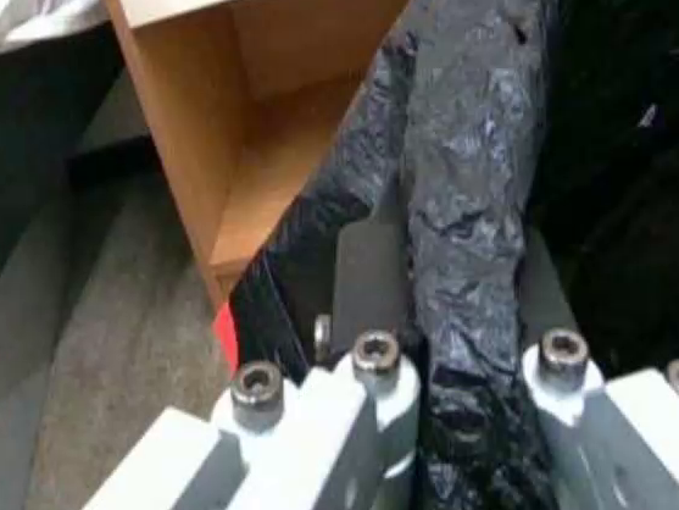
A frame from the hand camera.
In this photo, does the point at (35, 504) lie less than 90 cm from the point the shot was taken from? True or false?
True.
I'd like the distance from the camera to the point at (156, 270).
76.9 cm.
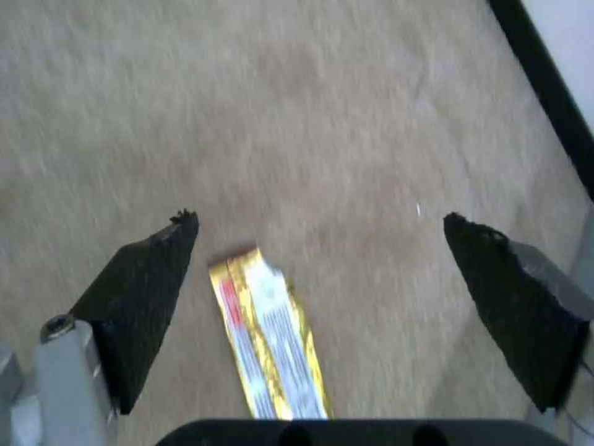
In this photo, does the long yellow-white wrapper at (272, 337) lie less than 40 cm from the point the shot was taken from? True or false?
True.
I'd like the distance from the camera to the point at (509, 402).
41.2 cm.
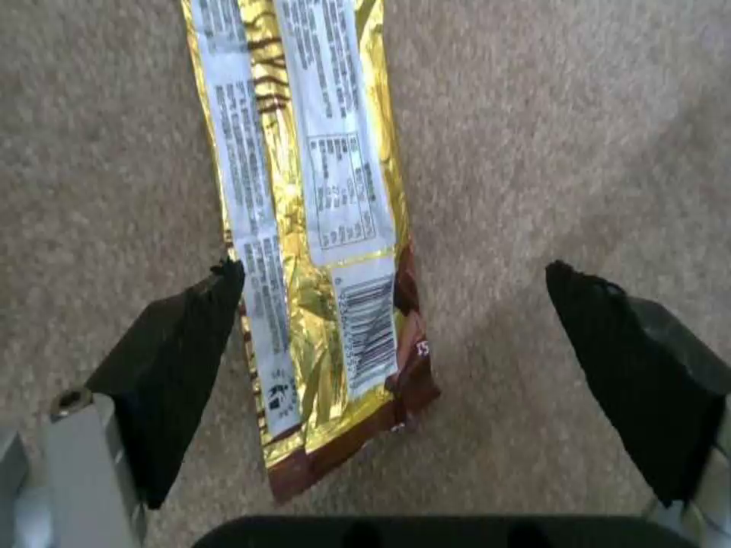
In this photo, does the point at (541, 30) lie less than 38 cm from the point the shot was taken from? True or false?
True.
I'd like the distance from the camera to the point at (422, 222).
18.0 cm.
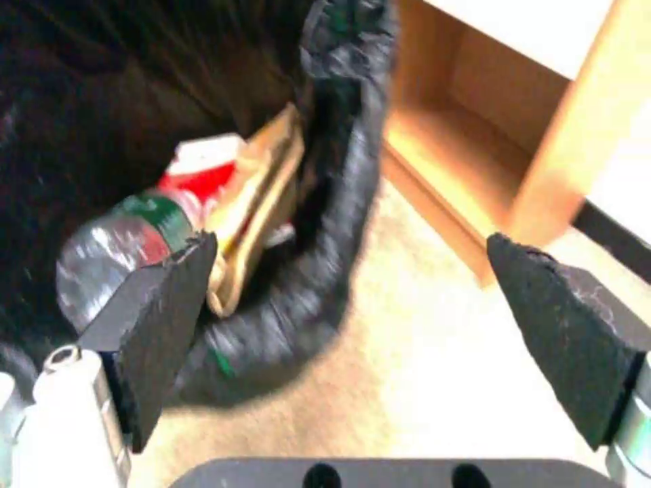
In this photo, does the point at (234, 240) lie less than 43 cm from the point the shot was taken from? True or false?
True.
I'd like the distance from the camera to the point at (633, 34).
35.8 cm.
